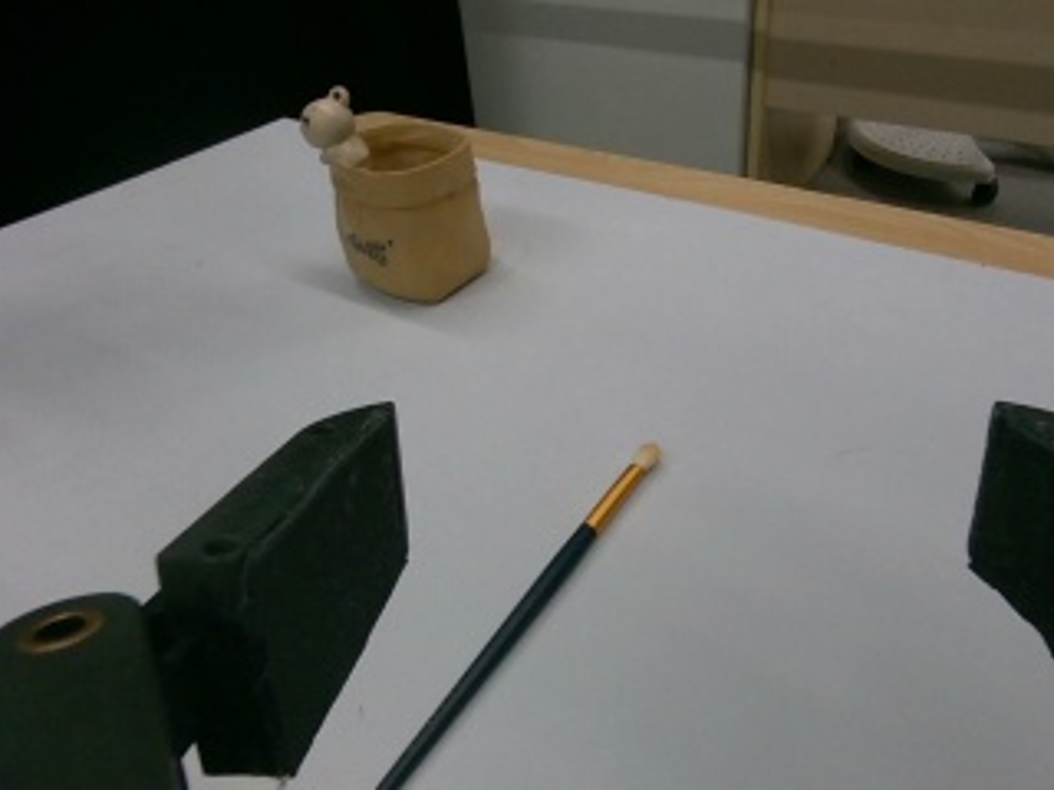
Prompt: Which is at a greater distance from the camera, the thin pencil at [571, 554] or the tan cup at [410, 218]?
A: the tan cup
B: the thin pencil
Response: A

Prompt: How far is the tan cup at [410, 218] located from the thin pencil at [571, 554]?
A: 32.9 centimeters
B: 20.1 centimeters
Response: B

